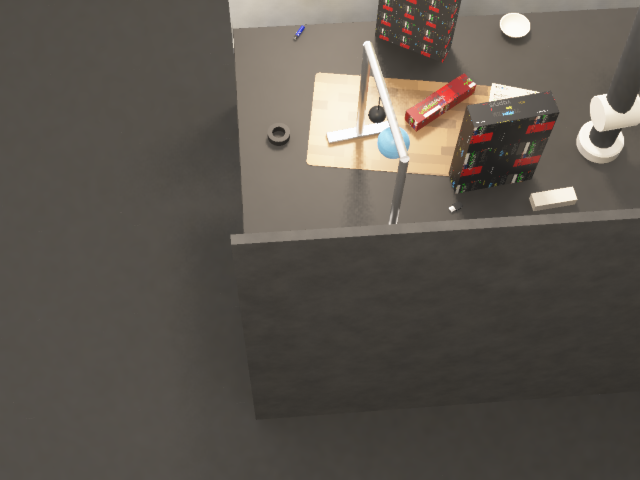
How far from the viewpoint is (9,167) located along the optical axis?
3.058 m

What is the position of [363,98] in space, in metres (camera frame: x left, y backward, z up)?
(-0.100, -2.246, 0.325)

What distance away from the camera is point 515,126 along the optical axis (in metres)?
2.104

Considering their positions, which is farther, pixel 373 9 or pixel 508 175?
pixel 373 9

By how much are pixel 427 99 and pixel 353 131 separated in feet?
0.656

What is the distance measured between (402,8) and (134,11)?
1.283 m

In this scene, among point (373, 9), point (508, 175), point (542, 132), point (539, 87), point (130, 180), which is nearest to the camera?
point (542, 132)

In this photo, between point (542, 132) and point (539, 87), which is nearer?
point (542, 132)

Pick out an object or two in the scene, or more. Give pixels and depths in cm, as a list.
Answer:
- box (440, 102): 239.9 cm
- ball (389, 143): 200.0 cm

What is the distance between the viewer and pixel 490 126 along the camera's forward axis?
2081 millimetres

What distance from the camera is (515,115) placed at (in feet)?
6.841

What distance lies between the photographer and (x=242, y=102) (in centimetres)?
243.4

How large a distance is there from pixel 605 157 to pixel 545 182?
0.510 feet

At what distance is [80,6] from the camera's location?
3.348 metres

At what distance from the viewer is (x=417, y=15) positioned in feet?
7.846

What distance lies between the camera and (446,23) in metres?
2.368

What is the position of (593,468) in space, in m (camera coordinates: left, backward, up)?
(-0.747, -2.668, -0.624)

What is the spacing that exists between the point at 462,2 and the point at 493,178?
28.69 inches
